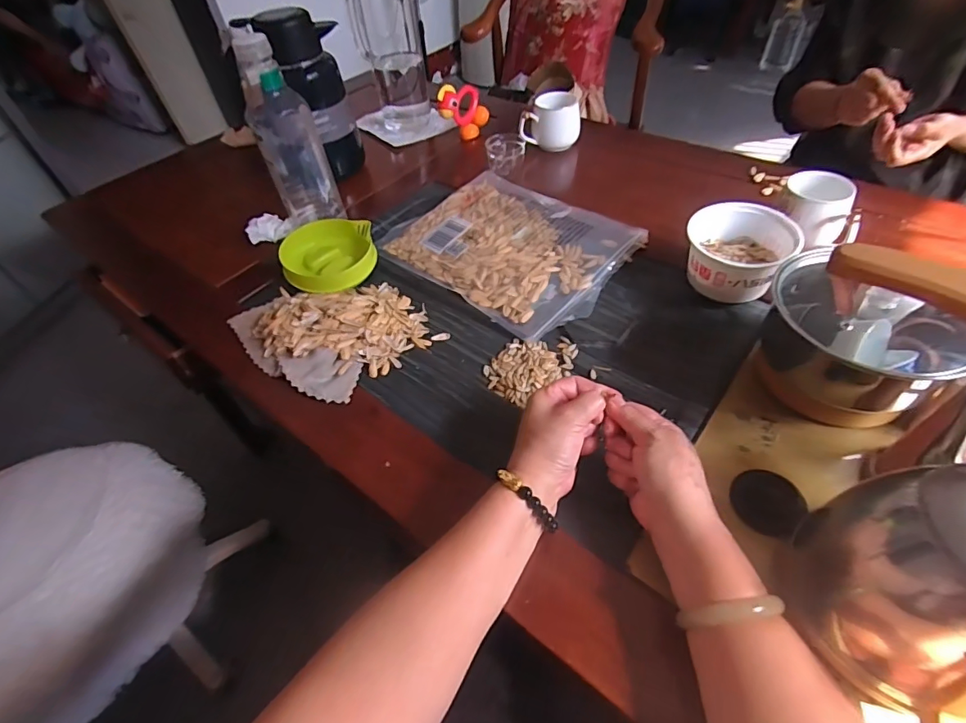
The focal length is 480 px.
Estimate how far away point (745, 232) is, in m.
0.52
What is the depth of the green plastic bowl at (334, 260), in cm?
65.7
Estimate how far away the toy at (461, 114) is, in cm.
85.8
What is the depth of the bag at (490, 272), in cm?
65.7
